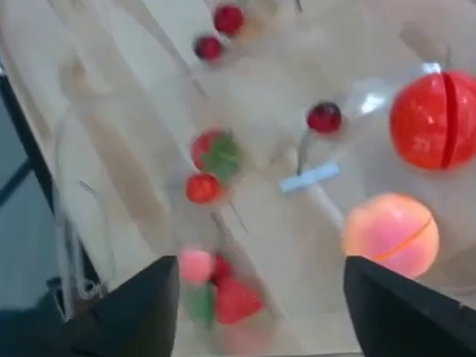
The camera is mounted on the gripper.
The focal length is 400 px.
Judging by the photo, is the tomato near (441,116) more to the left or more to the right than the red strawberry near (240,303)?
Right
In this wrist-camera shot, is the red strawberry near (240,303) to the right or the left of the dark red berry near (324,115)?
Left
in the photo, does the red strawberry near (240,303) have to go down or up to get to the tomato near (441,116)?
Up
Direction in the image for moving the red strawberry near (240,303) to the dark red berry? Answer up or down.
Up
